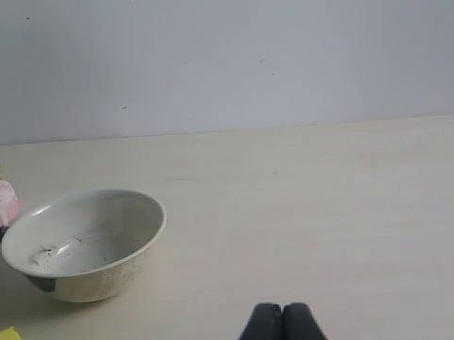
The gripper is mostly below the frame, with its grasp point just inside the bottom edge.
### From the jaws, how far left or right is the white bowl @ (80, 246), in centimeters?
left by 17.9 cm

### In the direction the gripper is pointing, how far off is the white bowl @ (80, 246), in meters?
approximately 0.293 m

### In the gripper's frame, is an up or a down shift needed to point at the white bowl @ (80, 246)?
down

